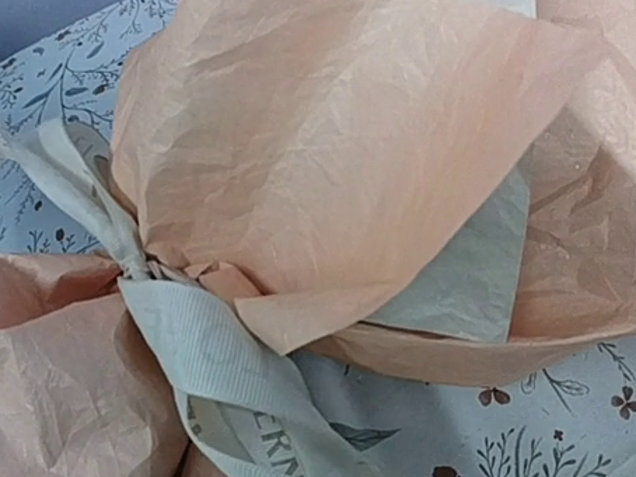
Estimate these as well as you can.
[request] Guess how far the surface at (42,382) is from the lens. Answer in a sentence.
[reply] The camera is 9.7 cm from the surface at (42,382).
[request] camera to the surface at (198,98) distance pls
Tell me briefly.
[reply] About 11.0 cm from the camera.
[request] The surface at (556,218) or the surface at (324,460): which one is nearer the camera? Answer in a sentence.
[reply] The surface at (324,460) is nearer the lens.
[request] Which of the two, the surface at (583,376) or the surface at (269,124), is further from the camera? Tell me briefly.
[reply] The surface at (583,376).
[request] How far away does the surface at (147,413) sit from the point where this was shot? Answer in a sentence.
[reply] That's 10.5 cm.
[request] Find the real distance, not the image one, between the surface at (198,98) and the surface at (324,460). Tell me briefly.
[reply] Around 9.1 cm, point to point.
[request] I need the actual distance from the surface at (147,413) to the surface at (583,376), not the on-screen one. Answer in a sentence.
[reply] The distance is about 15.1 cm.
